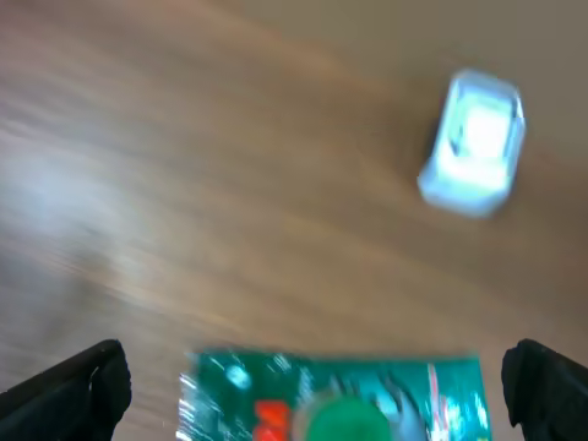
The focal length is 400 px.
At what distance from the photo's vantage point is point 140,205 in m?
0.422

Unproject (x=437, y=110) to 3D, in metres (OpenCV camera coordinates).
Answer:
(0.197, -0.150, 0.531)

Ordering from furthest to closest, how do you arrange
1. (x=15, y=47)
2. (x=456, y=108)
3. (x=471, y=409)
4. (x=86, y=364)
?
1. (x=15, y=47)
2. (x=456, y=108)
3. (x=471, y=409)
4. (x=86, y=364)

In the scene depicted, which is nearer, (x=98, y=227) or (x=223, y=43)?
(x=98, y=227)

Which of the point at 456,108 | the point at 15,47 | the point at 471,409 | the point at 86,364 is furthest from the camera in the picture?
the point at 15,47

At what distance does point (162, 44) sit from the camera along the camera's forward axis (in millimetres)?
499

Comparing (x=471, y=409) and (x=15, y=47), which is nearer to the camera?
(x=471, y=409)

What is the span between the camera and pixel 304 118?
19.41 inches

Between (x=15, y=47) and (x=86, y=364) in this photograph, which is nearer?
(x=86, y=364)

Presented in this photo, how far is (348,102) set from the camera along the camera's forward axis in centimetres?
51.3

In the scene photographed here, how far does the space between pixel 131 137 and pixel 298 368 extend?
11.90 inches

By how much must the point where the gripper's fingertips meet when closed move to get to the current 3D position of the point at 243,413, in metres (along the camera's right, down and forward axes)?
(-0.050, 0.137, 0.258)

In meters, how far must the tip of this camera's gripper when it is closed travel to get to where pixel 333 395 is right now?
0.306

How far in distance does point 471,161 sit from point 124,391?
423mm

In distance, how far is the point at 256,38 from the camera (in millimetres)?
526

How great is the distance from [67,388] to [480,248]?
18.62 inches

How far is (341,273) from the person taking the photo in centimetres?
42.8

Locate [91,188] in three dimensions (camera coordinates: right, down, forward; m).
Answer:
(-0.207, -0.033, 0.421)

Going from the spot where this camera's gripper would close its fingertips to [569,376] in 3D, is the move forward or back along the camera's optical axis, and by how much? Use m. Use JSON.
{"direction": "back", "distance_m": 0.022}

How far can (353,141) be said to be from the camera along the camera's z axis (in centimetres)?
49.2

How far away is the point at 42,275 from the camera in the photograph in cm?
38.4

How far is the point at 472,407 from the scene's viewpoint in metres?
0.378

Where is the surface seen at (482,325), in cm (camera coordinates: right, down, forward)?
(21.1, 11.8, 43.0)

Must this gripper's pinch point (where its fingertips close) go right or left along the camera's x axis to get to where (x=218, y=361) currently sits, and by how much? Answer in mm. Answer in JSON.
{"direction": "left", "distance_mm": 75}

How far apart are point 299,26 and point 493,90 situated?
255 millimetres

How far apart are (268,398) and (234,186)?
0.722 feet

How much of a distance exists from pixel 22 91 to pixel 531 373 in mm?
531
